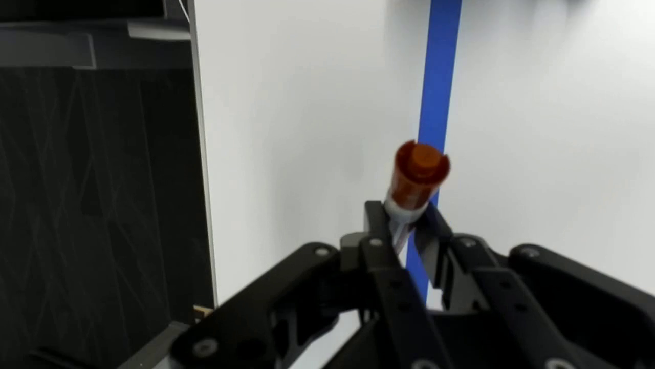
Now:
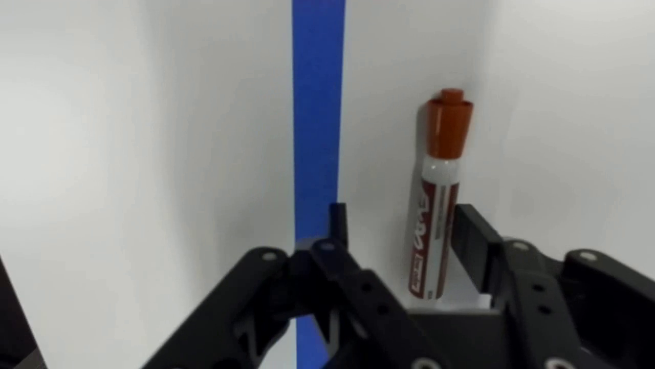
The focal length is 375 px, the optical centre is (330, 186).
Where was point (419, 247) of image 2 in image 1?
moved
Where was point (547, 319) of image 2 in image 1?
on the gripper
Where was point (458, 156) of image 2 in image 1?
moved
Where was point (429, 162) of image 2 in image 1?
moved
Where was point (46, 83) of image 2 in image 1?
[271, 128]
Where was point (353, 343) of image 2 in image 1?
on the gripper
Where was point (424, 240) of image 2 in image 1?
moved
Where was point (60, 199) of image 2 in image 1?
[261, 196]
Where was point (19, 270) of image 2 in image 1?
[221, 244]
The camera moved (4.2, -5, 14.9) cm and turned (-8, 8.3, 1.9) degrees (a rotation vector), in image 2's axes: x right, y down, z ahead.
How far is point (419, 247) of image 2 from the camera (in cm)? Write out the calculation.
In image 1: it moved, so can't triangulate
Depth by eye ≈ 18.6 cm
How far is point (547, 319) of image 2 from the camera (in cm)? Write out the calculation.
In image 1: it moves with the camera, so can't triangulate
Depth by eye ≈ 8.4 cm
